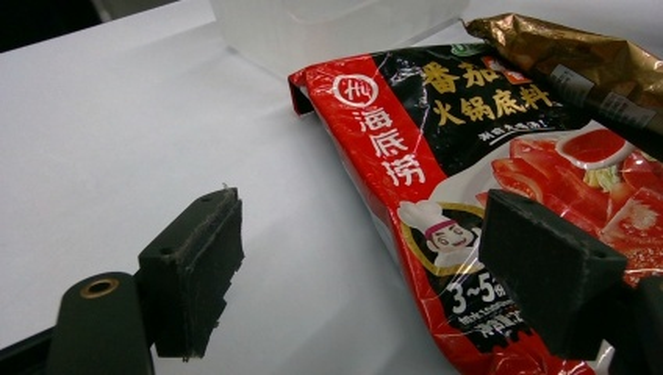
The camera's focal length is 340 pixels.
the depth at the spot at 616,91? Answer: 17.8 centimetres
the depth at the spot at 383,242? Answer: 16.1 centimetres
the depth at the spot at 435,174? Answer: 15.7 centimetres
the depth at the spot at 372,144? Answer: 17.0 centimetres
